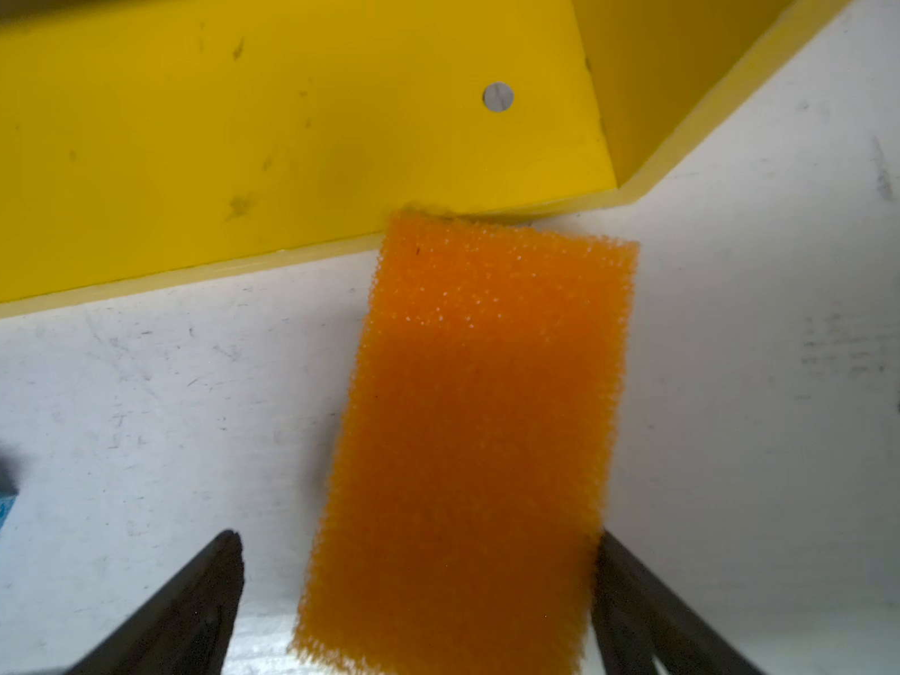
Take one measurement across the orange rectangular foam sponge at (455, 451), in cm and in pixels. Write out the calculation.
Real size ≈ 6.7 cm
Edge pixels: (339, 434), (606, 474)
Size in pixels = √((606 - 339)² + (474 - 434)²) = 270 px
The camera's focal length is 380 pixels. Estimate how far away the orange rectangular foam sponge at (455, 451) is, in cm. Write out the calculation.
Depth = focal length × real size / size in pixels = 380 × 6.7 / 270 = 9.4 cm
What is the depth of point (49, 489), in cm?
12.4
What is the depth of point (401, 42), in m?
0.126
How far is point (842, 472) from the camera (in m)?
0.110
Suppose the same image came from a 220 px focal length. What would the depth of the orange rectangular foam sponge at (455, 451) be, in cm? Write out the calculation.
Depth = focal length × real size / size in pixels = 220 × 6.7 / 270 = 5.5 cm
